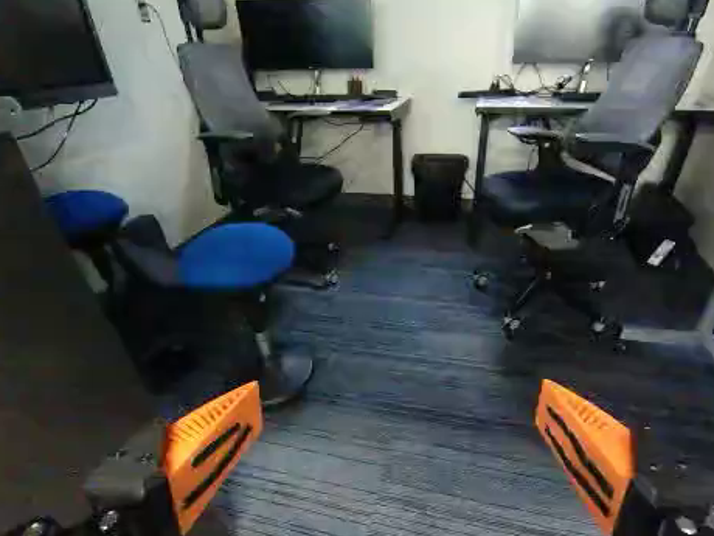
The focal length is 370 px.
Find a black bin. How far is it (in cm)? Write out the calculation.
Position in the image: (436, 174)
Edges: (440, 154), (440, 219)
Span in pixels = 219 - 154 = 65 px
Physical span ≈ 41.8 cm
Depth = focal length × physical span / span in pixels = 370 × 41.8 / 65 = 237.9 cm
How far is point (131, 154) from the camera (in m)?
1.803
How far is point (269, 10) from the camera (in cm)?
206.0
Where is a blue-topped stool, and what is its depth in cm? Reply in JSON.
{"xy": [89, 218], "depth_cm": 130.2}
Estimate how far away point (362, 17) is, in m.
2.040
